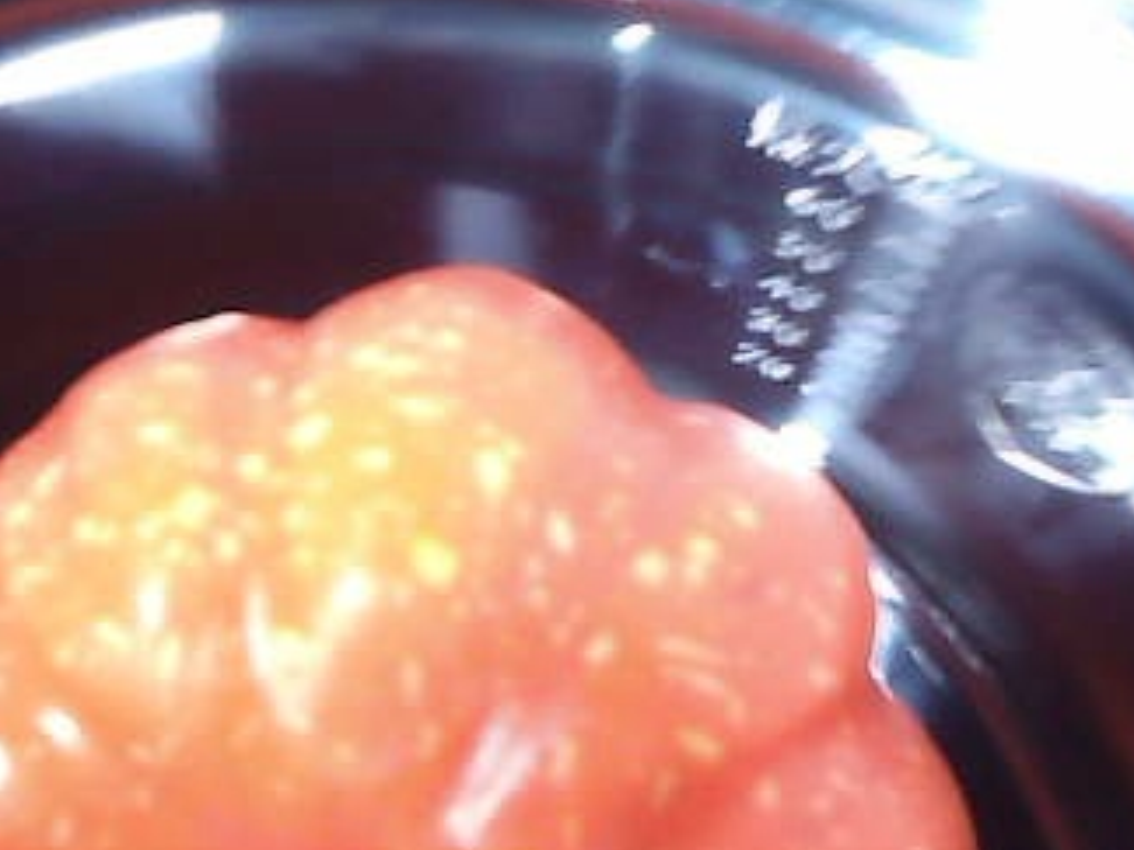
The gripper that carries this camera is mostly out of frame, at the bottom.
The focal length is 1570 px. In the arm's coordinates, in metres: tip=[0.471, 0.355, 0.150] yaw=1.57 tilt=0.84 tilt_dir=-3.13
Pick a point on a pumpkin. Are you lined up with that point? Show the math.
Pumpkin: pixel (369, 750)
Where the gripper would land if lowered straight down: (358, 838)
Gap right in the image ≈ 0.001 m
Gap up in the image ≈ -0.009 m (measured parallel to the ground, though from here the point appears above the landing spot)
Image right, in the arm's axes = (cos(yaw), sin(yaw)) = (cos(1.57), sin(1.57)) = (0.001, 1.000)
Image up, in the arm's axes = (-sin(yaw), cos(yaw)) = (-1.000, 0.001)
Move = gap right * image right + gap up * image up = 0.001 * (0.001, 1.000) + (-0.009) * (-1.000, 0.001) = (0.009, 0.001) m
Goal = tip + move = (0.471, 0.355) + (0.009, 0.001) = (0.480, 0.356) m
Length of the move = sqrt(0.009^2 + 0.001^2) = 0.009 m
Lined up (within 0.02 m)? 0.009 < 0.02, so yes
